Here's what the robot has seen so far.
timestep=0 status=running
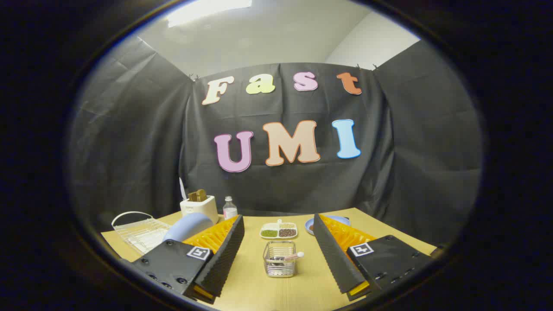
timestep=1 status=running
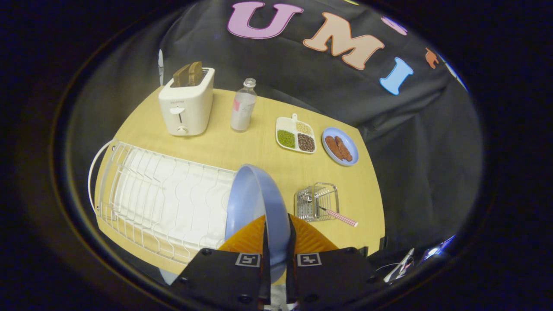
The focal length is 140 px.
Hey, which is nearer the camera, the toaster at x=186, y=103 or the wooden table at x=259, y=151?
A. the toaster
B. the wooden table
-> A. the toaster
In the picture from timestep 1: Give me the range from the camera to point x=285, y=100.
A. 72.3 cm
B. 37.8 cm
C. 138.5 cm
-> A. 72.3 cm
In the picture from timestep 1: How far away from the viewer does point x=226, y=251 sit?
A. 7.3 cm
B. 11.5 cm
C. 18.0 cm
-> A. 7.3 cm
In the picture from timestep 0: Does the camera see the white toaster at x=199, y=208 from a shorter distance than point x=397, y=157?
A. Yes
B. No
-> A. Yes
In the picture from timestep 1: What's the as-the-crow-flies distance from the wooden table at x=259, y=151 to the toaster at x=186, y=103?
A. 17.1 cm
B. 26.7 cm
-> B. 26.7 cm
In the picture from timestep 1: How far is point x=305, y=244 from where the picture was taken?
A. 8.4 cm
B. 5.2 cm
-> A. 8.4 cm
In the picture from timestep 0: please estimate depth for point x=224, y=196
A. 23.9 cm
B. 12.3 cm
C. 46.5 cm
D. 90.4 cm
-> D. 90.4 cm
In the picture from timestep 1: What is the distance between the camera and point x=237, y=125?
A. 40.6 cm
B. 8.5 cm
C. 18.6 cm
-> A. 40.6 cm
